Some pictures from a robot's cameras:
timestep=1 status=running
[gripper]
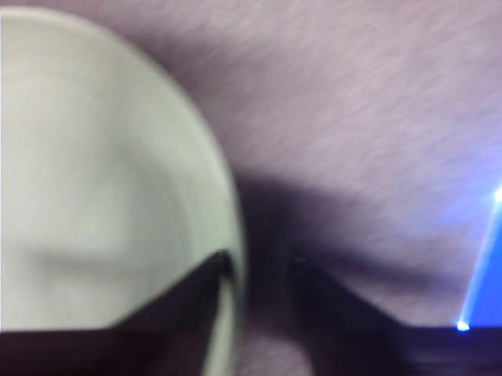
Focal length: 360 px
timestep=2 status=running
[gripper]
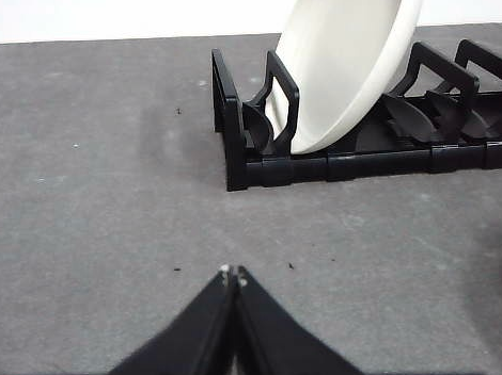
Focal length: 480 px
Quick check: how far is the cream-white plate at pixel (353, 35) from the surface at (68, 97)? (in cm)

32.5 cm

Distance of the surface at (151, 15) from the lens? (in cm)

73.1 cm, roughly.

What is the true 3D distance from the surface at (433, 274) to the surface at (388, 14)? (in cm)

The distance is about 19.4 cm.

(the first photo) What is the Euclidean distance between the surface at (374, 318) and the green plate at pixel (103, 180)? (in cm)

About 11.7 cm.

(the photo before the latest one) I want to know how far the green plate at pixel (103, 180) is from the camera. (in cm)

Its depth is about 14.8 cm.

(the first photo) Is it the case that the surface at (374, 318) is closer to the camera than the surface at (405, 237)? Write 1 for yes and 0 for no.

1

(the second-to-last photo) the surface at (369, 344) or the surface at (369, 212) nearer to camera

The surface at (369, 344) is nearer the lens.

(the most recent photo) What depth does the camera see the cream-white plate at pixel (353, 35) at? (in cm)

The depth is 40.6 cm.

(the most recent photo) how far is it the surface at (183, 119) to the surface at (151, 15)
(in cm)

They're about 31.2 cm apart.

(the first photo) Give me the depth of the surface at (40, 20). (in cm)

The depth is 12.5 cm.

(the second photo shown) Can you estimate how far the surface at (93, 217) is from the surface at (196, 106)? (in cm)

Close to 21.2 cm.

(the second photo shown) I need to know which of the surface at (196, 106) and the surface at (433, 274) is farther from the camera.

The surface at (196, 106) is the more distant one.

